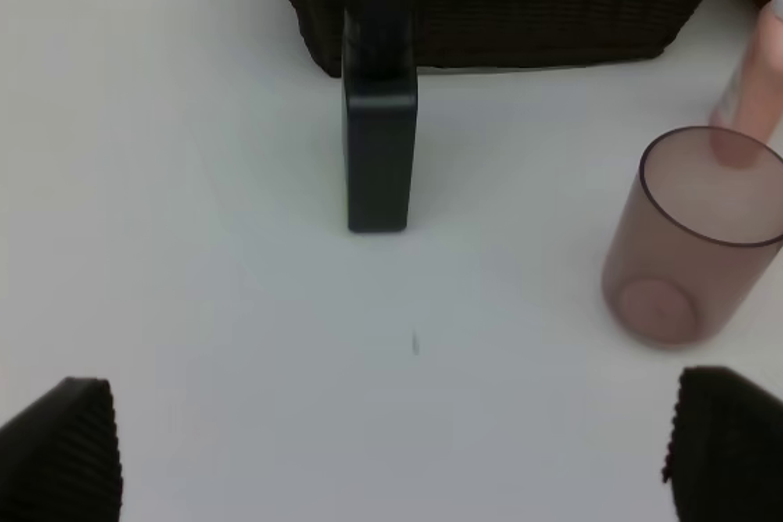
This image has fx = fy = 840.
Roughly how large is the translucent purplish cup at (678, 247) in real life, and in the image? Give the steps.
Real size ≈ 11.0 cm
Opposite edges: (622, 326), (755, 140)
Size in the image = √((755 - 622)² + (326 - 140)²) = 229 px
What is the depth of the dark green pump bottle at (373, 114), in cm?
39.1
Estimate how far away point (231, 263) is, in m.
0.45
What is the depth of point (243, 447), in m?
0.39
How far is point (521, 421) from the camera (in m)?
0.40
